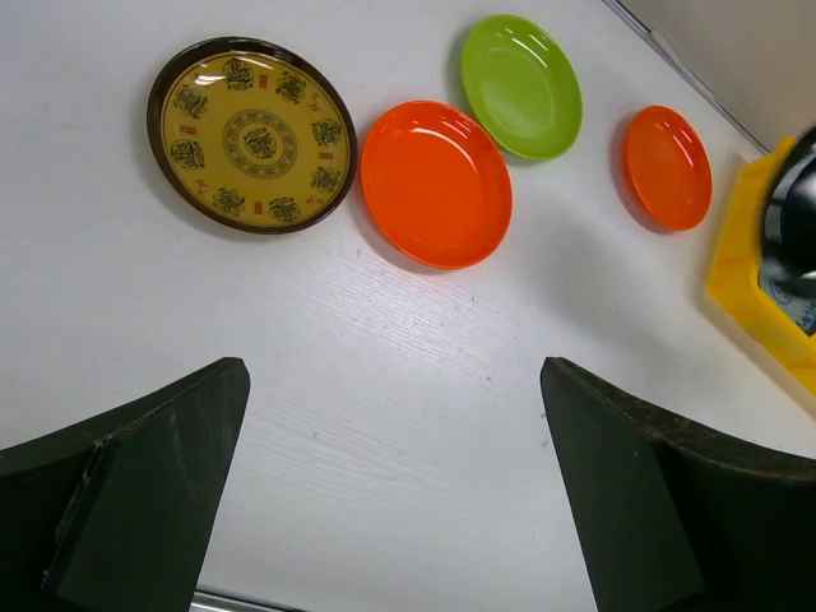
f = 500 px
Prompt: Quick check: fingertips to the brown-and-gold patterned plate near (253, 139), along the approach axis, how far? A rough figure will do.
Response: about 10 inches

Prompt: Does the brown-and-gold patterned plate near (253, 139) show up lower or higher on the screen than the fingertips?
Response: higher

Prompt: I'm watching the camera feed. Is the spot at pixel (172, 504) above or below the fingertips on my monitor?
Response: below

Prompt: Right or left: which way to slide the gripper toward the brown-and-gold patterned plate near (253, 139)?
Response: left

